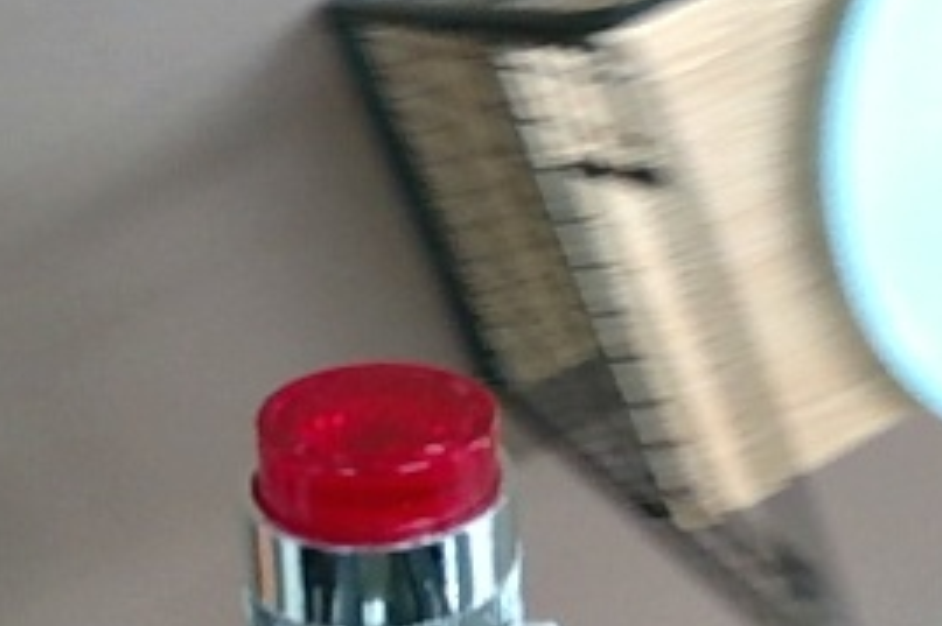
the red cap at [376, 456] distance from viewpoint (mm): 136
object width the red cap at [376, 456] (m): 0.024
